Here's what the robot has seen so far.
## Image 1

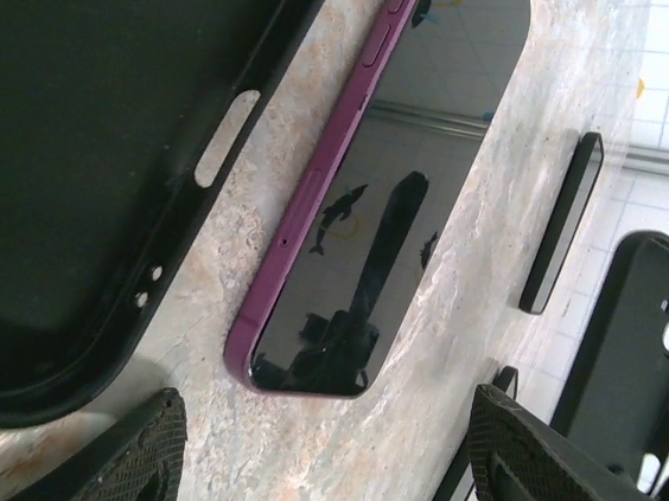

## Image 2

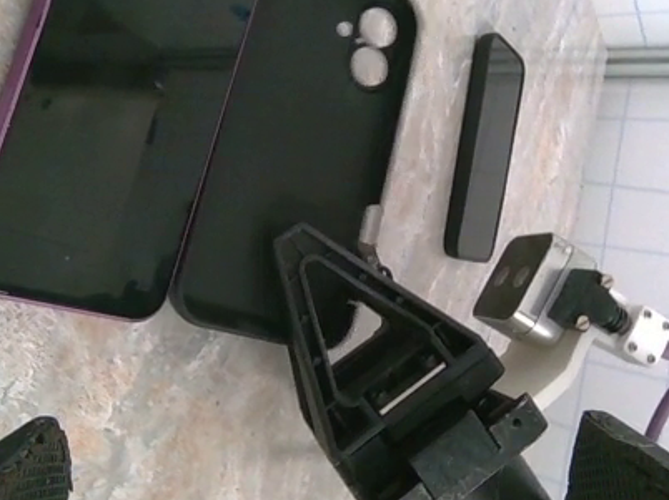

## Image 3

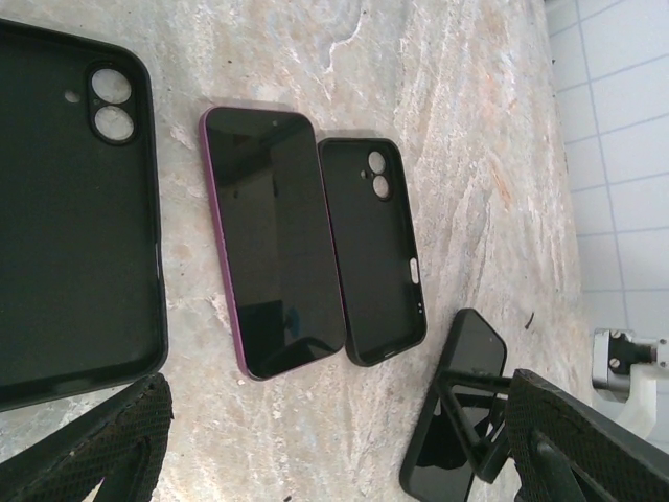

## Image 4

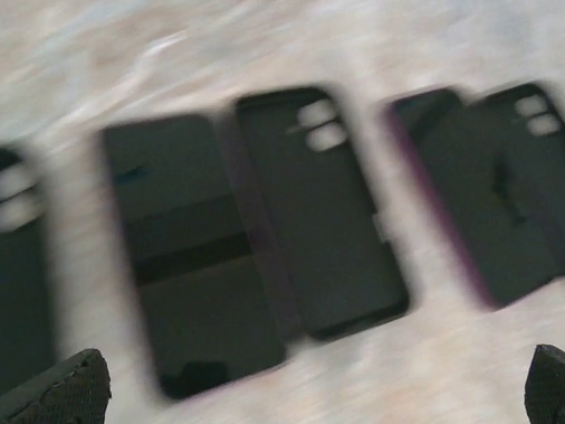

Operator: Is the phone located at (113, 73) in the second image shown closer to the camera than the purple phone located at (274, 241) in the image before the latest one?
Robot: yes
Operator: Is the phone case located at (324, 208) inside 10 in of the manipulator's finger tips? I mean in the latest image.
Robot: yes
